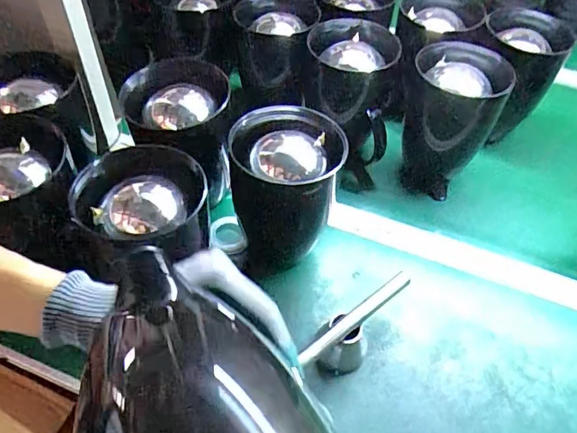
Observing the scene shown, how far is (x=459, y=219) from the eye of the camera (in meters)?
0.728

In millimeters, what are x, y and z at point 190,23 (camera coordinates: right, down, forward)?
(-142, -281, 700)

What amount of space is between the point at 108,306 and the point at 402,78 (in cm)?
54.0

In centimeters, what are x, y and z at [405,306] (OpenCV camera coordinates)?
(14.9, 11.4, 61.3)

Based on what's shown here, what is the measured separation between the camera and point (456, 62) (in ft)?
2.224

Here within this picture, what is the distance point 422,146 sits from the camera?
72.5 cm

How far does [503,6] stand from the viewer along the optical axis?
3.582ft

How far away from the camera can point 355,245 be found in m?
0.672

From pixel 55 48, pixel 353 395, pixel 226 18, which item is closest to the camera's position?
pixel 353 395

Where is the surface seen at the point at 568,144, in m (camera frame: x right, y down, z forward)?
(0.459, -0.118, 0.789)

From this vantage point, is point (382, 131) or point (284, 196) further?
point (382, 131)

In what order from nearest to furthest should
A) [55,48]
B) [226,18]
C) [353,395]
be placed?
[353,395], [55,48], [226,18]

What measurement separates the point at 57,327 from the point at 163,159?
23.3cm

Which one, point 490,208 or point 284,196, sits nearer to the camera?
point 284,196

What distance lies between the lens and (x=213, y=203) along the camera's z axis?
27.83 inches

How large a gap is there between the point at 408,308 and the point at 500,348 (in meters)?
0.118

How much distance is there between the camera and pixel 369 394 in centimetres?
53.9

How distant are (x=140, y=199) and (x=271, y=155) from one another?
0.152 metres

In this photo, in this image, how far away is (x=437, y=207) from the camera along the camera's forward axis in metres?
0.735

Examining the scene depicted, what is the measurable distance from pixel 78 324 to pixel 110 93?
49.1 centimetres

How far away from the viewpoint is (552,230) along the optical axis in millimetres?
727

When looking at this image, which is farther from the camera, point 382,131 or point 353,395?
point 382,131

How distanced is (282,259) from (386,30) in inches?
16.66
